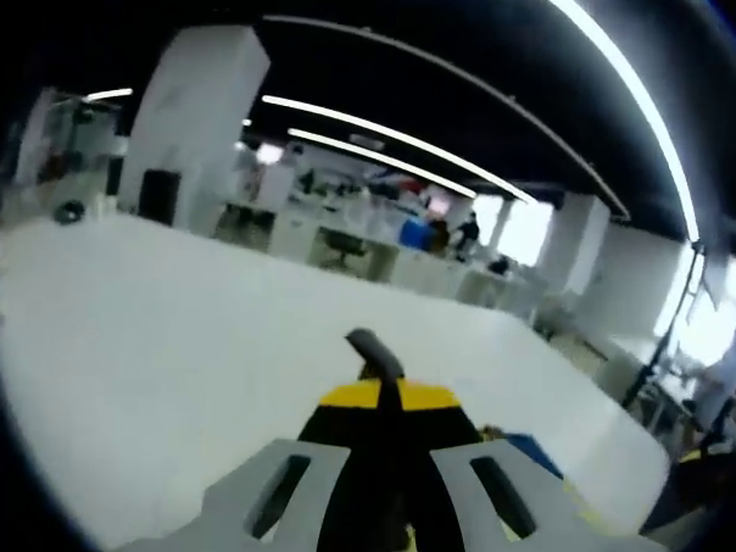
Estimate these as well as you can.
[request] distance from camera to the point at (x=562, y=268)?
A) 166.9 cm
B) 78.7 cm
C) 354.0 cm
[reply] C
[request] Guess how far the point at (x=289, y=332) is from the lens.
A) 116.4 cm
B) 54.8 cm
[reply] B
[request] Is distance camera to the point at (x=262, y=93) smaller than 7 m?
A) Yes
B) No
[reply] A
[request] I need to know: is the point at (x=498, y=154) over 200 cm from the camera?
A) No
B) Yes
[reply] B
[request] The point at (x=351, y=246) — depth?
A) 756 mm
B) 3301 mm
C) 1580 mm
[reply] B
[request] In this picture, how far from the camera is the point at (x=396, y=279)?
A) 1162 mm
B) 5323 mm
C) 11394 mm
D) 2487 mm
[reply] D
